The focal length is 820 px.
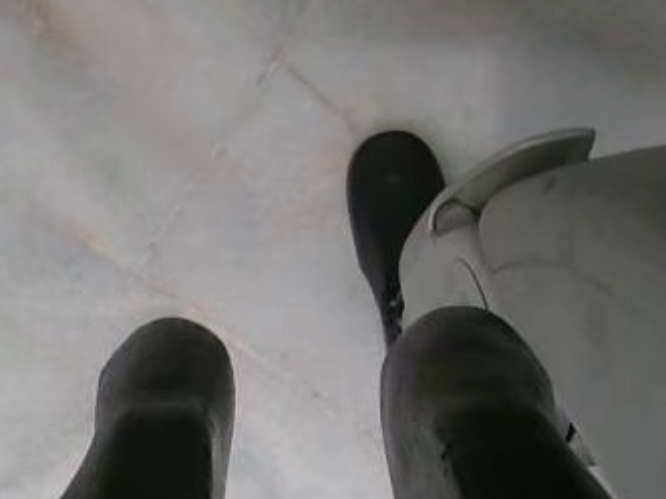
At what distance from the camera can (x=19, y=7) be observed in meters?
0.561

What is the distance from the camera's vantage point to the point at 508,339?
9.3 centimetres

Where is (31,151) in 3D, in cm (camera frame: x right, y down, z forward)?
(-21.5, -7.0, 57.3)

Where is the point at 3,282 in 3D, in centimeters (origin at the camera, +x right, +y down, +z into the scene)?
(-24.4, 2.4, 58.6)

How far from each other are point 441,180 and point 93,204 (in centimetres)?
24.4

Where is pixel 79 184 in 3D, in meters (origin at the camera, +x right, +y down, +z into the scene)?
(-0.181, -0.047, 0.577)

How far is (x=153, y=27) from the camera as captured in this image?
0.564 m

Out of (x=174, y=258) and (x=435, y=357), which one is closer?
(x=435, y=357)

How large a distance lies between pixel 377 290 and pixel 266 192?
0.339 ft

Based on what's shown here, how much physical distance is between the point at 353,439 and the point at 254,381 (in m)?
0.084

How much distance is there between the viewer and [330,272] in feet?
1.921

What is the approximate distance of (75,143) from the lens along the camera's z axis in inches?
22.55

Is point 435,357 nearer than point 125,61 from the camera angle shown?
Yes

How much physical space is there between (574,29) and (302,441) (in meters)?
0.337

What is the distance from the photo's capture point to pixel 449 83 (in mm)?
569

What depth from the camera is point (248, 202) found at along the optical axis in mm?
579

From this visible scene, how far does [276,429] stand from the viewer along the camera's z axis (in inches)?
23.61

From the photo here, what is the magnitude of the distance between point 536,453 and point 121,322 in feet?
1.798

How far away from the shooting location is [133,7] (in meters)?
0.562

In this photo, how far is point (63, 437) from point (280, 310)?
19.5 centimetres
